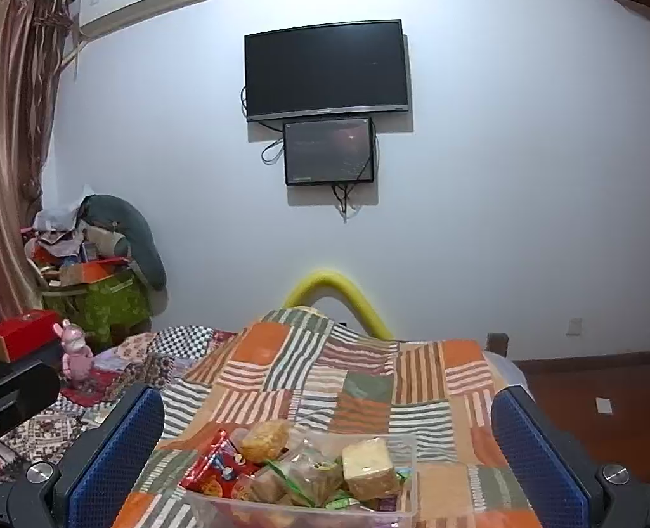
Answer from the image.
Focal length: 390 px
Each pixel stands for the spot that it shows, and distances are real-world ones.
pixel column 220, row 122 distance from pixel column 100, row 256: 3 ft
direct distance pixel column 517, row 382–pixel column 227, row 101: 6 ft
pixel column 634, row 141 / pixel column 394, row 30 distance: 4 ft
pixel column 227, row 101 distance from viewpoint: 6 ft
